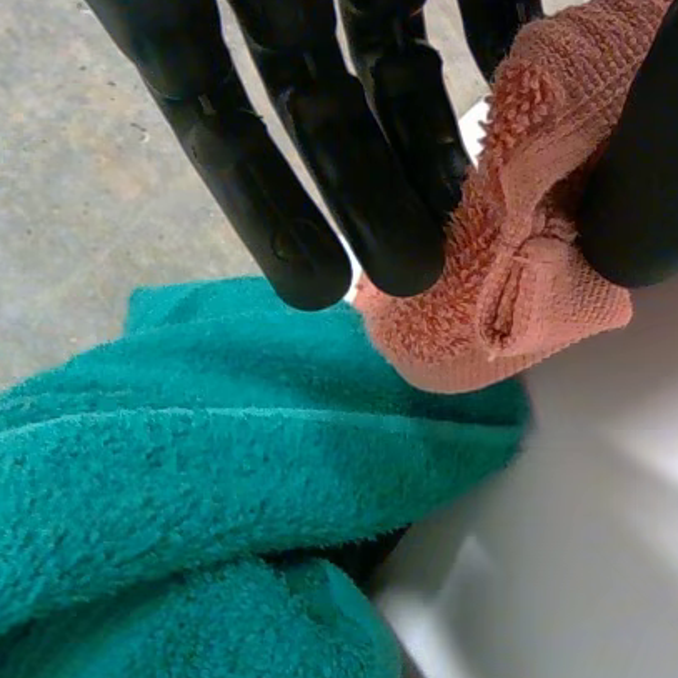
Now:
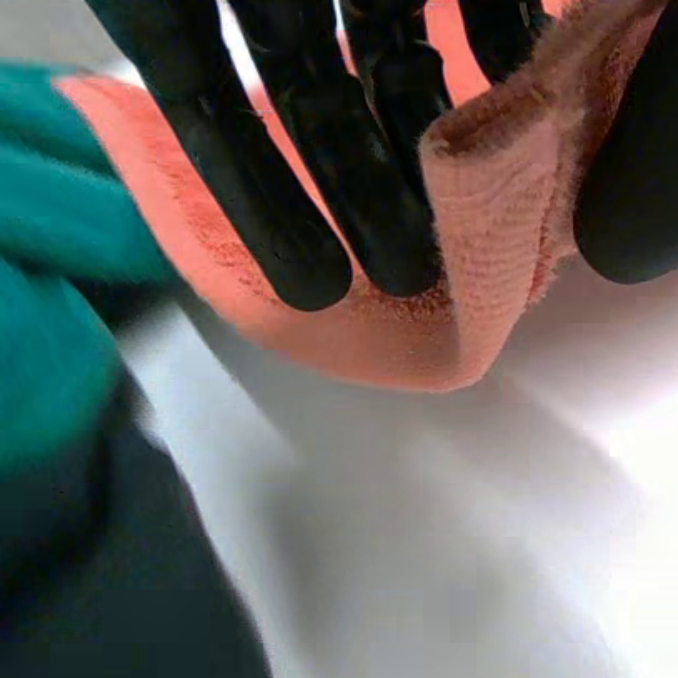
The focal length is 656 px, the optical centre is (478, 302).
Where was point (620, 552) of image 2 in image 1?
out of view
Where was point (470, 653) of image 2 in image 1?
out of view
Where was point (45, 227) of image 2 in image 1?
[301, 504]
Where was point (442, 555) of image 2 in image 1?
out of view
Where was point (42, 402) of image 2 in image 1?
out of view
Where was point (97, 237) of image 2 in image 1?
[354, 498]
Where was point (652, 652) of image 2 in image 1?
out of view
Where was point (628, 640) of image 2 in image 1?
out of view
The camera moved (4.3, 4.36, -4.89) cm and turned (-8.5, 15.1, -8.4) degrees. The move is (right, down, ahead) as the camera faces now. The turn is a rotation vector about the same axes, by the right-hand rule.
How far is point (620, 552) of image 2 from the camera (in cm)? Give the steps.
In image 1: out of view, so can't triangulate
Depth ~ 17.1 cm
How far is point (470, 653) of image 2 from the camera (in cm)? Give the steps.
In image 1: out of view, so can't triangulate
Depth ~ 16.7 cm
